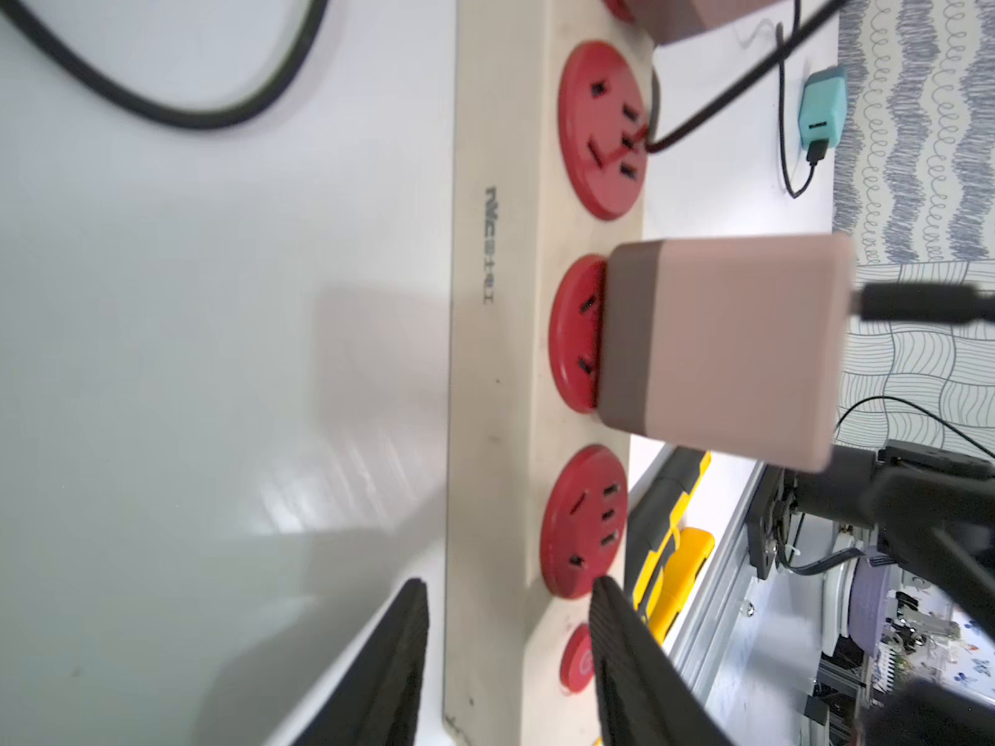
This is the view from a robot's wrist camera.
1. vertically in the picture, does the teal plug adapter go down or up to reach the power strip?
down
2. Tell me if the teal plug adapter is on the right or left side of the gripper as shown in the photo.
right
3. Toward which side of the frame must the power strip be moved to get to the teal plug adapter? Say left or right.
right
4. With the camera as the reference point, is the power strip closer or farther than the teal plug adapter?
closer
